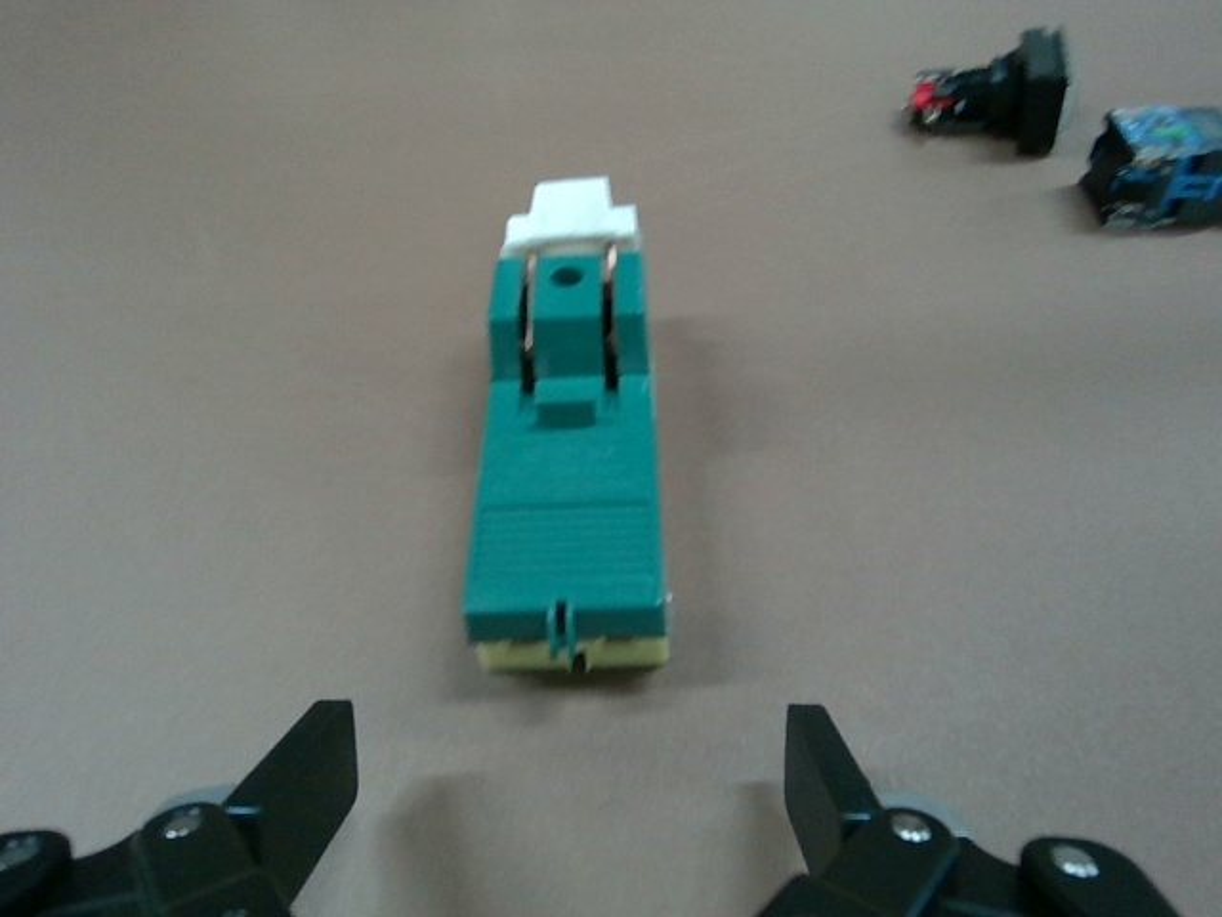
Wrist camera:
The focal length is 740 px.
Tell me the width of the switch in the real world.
About 43 millimeters.
